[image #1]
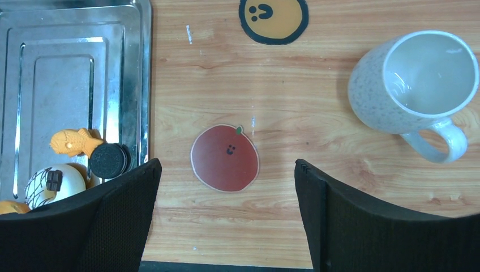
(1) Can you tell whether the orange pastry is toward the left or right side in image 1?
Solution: left
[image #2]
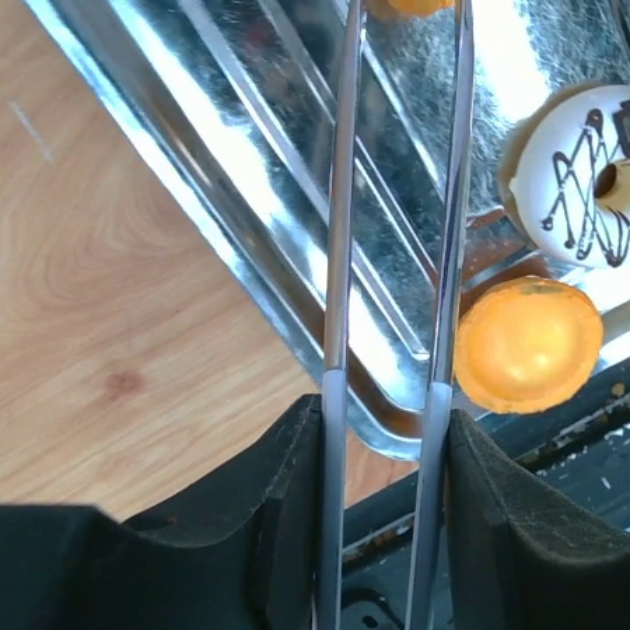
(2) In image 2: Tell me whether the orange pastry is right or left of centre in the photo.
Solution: right
